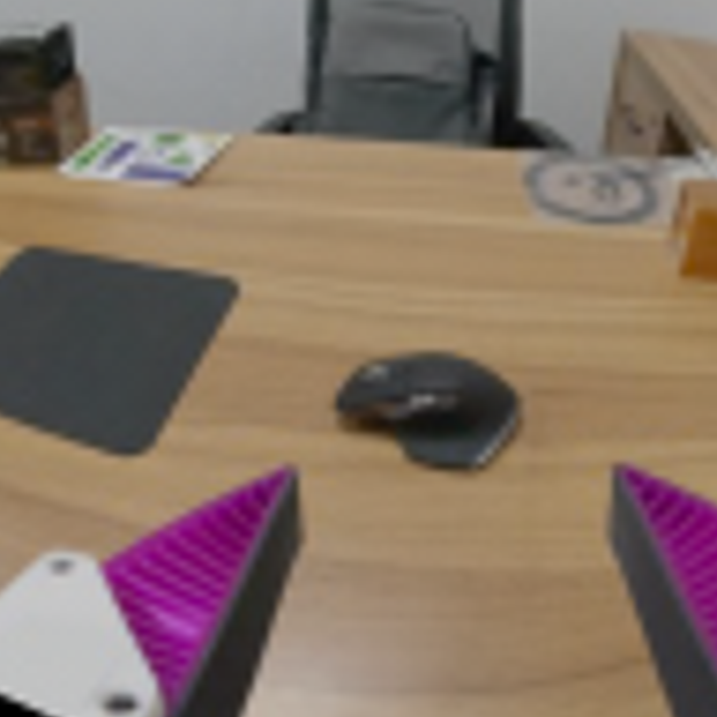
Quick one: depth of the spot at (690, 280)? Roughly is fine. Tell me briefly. The camera is separated from the spot at (690, 280) by 0.56 m.
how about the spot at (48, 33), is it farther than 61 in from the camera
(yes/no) no
